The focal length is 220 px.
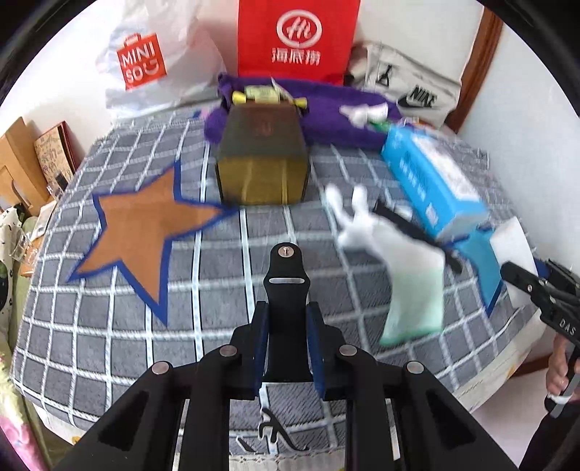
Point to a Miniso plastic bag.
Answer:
(145,61)

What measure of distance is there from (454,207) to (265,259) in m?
0.20

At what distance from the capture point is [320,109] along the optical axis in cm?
34.1

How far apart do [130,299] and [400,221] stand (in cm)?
26.9

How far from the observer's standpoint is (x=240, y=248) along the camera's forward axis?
0.19 metres

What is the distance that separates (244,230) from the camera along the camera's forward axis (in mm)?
200

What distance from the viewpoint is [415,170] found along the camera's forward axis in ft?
0.73

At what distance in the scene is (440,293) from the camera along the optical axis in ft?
0.55

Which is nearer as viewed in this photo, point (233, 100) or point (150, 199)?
point (150, 199)

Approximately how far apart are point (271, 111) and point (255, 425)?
0.29m

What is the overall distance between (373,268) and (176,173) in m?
0.24

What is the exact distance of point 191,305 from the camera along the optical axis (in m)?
0.16

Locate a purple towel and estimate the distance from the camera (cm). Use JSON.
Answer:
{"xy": [326, 109], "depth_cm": 34.5}

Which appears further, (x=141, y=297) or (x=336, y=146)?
(x=336, y=146)

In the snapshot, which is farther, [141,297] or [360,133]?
[360,133]

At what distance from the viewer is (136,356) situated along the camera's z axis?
132 mm

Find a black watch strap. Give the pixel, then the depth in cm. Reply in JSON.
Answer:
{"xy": [286, 290], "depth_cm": 12.6}

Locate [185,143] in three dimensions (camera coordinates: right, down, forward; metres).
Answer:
(-0.139, -0.150, 0.260)

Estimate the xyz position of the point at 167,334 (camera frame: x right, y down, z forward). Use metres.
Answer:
(-0.091, 0.063, 0.145)

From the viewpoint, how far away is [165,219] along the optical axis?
19.5 cm
